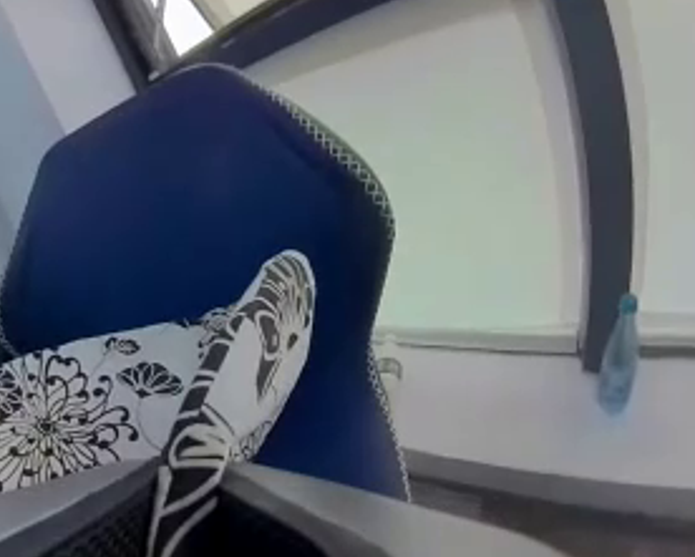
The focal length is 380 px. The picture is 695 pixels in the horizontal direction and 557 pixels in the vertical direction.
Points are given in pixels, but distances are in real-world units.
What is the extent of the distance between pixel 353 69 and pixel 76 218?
1.965ft

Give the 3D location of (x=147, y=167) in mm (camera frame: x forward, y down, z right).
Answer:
(331, -113, -192)

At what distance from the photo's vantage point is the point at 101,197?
1.097 feet

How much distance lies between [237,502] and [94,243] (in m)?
0.358

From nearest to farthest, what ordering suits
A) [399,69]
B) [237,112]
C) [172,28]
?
[237,112] < [399,69] < [172,28]

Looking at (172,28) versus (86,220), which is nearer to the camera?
(86,220)

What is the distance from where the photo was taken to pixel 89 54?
0.670 m

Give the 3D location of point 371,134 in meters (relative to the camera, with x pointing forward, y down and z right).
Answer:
(0.784, -0.290, 0.059)

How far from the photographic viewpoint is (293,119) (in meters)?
0.315

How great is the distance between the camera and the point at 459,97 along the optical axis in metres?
0.687

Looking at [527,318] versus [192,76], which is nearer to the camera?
[192,76]

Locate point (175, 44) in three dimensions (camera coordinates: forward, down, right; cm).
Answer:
(85.7, -64.9, -42.1)

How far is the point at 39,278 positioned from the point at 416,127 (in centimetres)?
69.9

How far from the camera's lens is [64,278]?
1.098ft

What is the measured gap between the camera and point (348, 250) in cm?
31.4

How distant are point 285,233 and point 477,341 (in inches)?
27.51

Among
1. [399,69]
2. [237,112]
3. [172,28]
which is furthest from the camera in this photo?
[172,28]

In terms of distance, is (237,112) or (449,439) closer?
(237,112)

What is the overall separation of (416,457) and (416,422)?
0.232 ft

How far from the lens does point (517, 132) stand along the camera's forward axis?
2.252 ft

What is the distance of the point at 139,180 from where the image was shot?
33.2 centimetres

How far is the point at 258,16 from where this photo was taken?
26.08 inches

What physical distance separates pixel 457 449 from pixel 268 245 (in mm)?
557
